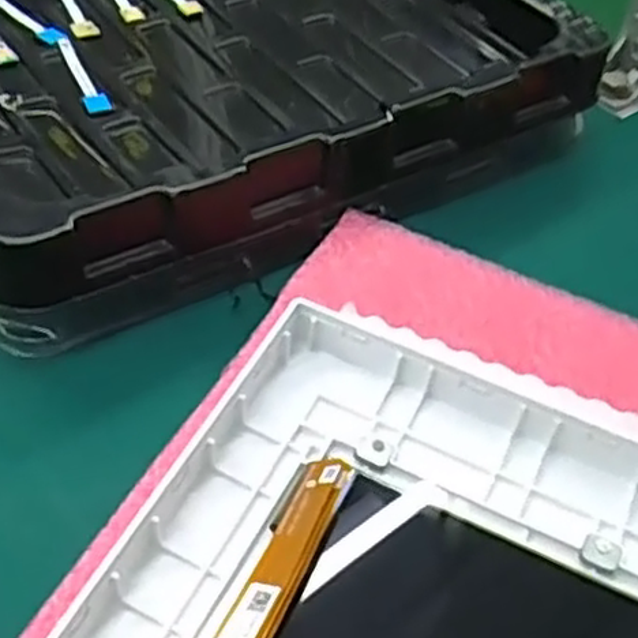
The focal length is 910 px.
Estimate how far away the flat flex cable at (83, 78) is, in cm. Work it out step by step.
Endpoints: (61, 37), (103, 114)
Real size ≈ 4.1 cm
Size in the image = sqrt((103 - 61)^2 + (114 - 37)^2) = 88 px
Depth = focal length * real size / size in the image = 910 * 4.1 / 88 = 42.4 cm
